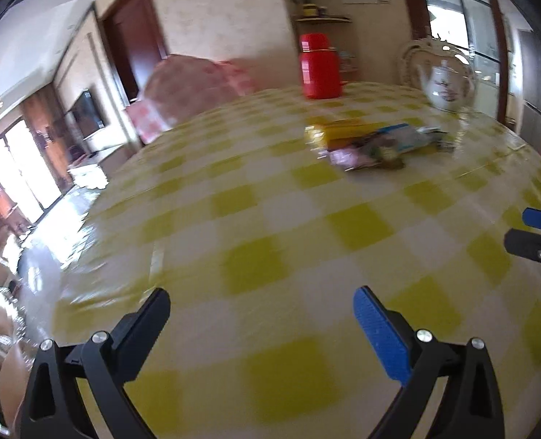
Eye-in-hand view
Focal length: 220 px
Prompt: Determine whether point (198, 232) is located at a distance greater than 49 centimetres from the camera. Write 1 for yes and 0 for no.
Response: 0

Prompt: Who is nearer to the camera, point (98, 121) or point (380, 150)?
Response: Point (380, 150).

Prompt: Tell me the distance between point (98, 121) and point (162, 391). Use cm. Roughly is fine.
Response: 353 centimetres.

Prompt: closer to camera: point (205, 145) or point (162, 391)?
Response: Point (162, 391).

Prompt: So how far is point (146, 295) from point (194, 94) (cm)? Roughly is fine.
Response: 117 centimetres.

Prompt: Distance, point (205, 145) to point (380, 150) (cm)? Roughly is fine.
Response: 37 centimetres.

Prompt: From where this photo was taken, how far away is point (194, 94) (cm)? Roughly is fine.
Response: 103 centimetres.

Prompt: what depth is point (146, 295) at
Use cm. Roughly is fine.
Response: 19 centimetres.

